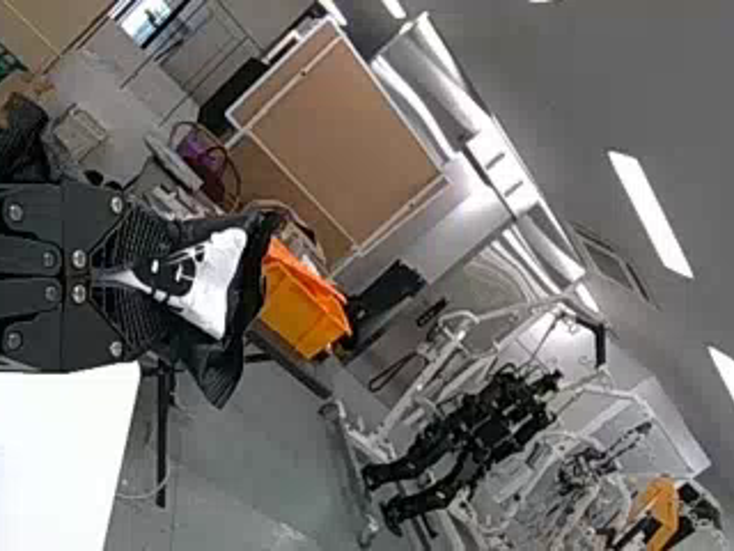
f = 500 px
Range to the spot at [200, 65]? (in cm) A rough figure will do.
494
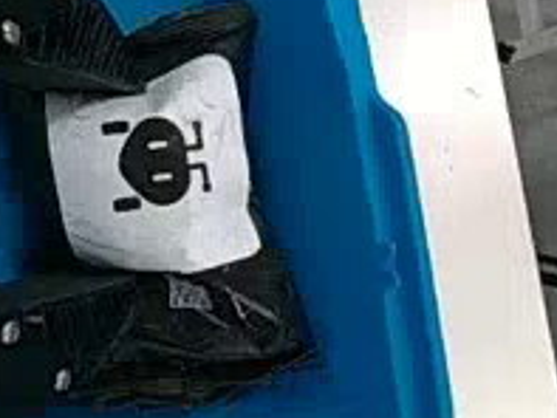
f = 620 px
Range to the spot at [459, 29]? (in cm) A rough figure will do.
33
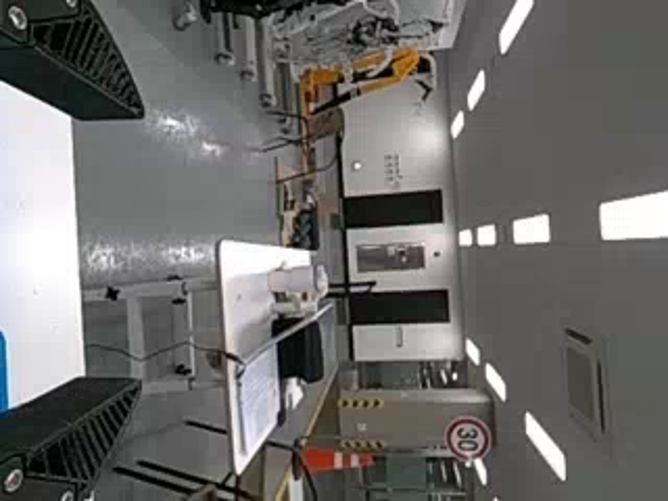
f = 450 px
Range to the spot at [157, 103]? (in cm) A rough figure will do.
225
